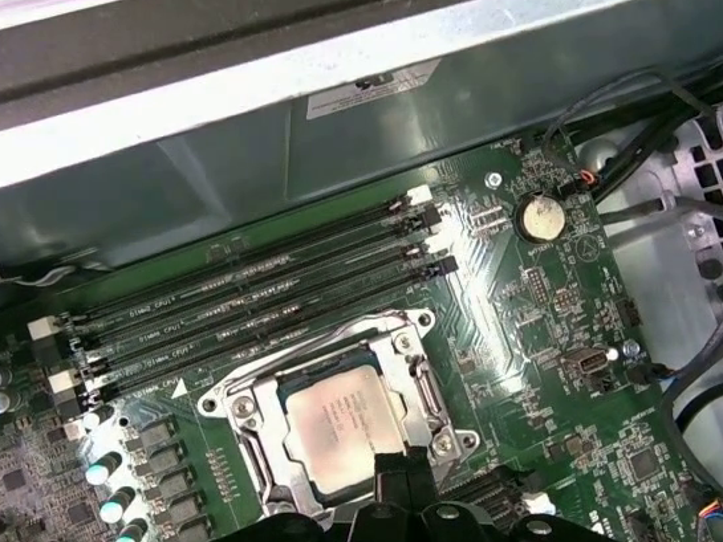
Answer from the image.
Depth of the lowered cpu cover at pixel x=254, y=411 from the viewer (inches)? 8.1 in.
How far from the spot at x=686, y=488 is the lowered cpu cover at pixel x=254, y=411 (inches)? 7.9 in.
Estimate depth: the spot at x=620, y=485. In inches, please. 9.3 in.
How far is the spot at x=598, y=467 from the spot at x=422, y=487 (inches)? 5.7 in.
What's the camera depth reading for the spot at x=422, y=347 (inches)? 8.7 in.
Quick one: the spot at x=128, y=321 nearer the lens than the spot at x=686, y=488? Yes.
